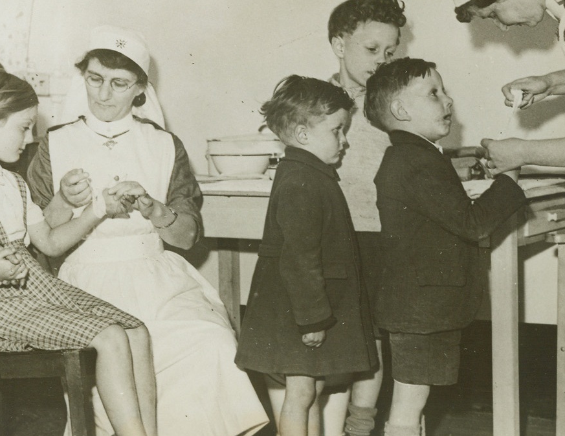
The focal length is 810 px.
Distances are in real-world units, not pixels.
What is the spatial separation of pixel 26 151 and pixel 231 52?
87cm

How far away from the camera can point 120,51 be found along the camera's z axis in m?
2.18

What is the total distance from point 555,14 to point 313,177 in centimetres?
66

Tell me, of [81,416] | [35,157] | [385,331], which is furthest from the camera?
[385,331]

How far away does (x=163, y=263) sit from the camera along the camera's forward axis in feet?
7.34

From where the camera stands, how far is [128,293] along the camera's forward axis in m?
2.15

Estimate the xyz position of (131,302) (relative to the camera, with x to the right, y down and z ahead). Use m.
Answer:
(-0.40, 0.23, 2.14)

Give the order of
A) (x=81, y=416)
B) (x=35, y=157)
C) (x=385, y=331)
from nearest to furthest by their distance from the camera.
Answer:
(x=81, y=416)
(x=35, y=157)
(x=385, y=331)

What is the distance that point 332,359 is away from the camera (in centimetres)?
195

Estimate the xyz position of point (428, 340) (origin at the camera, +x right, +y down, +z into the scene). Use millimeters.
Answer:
(351, 294, 1971)

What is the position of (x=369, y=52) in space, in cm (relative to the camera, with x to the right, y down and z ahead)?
(25, -47, 232)

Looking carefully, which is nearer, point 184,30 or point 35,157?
point 35,157

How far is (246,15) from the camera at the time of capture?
2795 mm

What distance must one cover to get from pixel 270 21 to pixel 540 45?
2.93 ft

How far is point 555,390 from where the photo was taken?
274 cm

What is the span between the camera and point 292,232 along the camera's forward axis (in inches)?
75.4

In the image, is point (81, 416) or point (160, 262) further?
point (160, 262)

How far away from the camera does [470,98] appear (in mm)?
2719

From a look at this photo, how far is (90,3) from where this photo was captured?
2.46 meters

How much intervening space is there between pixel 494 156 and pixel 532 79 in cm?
41

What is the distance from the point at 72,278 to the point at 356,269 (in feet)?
2.57

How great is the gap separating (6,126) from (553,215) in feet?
4.92
